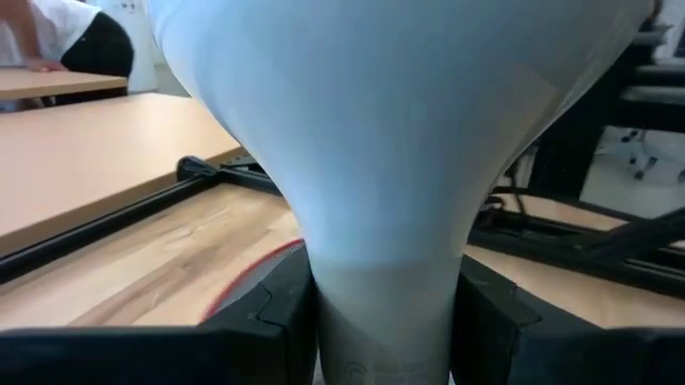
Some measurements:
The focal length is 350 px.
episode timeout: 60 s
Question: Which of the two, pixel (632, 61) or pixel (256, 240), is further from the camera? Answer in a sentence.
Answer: Ranking pixel (632, 61) and pixel (256, 240) by depth, the farther comes out as pixel (632, 61).

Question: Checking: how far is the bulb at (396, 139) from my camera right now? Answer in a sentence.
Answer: Along the camera's viewing axis, the bulb at (396, 139) is 2.3 inches out.

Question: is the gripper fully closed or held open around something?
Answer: held open around something

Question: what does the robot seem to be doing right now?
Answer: It seems to be gripping a white bulb-shaped object above a wooden table.

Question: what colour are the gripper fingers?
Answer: The gripper fingers are black.

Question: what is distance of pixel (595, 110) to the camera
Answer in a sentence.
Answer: The camera is separated from pixel (595, 110) by 22.9 inches.

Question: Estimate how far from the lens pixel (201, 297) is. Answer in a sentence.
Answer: The range from the camera to pixel (201, 297) is 12.2 inches.

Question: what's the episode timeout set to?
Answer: The episode timeout is 60 s.

